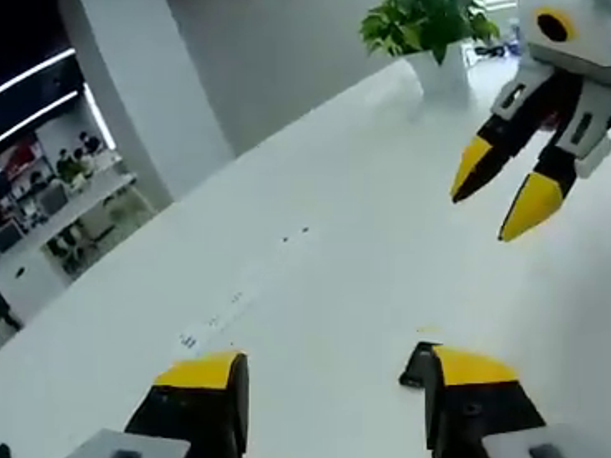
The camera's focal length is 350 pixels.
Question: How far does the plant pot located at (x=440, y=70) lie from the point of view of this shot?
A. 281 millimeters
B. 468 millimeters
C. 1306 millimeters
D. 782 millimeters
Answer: D.

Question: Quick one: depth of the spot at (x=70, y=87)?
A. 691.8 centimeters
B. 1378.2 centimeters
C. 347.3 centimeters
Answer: C.

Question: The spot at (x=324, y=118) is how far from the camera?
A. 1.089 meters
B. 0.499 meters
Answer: A.

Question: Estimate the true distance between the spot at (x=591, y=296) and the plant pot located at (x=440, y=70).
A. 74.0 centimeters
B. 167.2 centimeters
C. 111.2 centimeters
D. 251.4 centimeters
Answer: A.

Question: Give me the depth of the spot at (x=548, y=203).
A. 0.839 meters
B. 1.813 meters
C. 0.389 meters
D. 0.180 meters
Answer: D.

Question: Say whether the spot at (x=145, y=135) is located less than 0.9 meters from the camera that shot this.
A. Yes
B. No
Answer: B.

